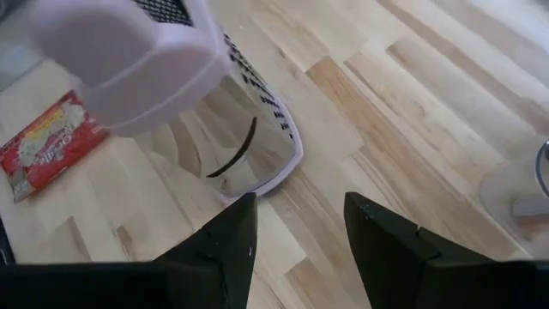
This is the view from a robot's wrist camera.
Input: In standard image pixel coordinates, would the check x(the grater at (171, 77)) < x(the packet at (47, 141)) pass?
Output: No.
Input: Suppose one were moved onto the camera's line of sight to the other, both keeping their distances. Which of the grater at (171, 77) or the packet at (47, 141) would do the blocking?
Output: The grater.
Input: Would a rightward swipe starting at the packet at (47, 141), as seen by the camera, head toward the grater at (171, 77)?
Output: Yes.
